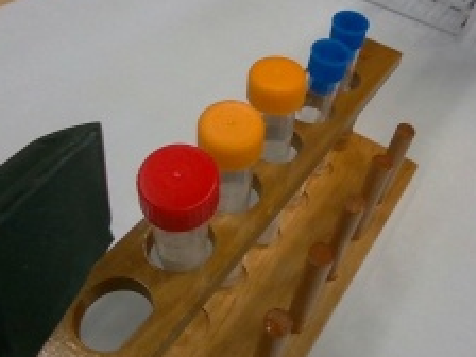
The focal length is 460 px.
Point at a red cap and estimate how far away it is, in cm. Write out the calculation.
Position in the image: (179, 171)
Edges: (177, 145), (177, 230)
Apparent span = 230 - 145 = 85 px
Real span ~ 2.2 cm
Depth = focal length * real span / apparent span = 460 * 2.2 / 85 = 11.9 cm
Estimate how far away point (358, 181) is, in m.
0.278
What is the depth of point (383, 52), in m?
0.256
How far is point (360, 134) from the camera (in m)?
0.307
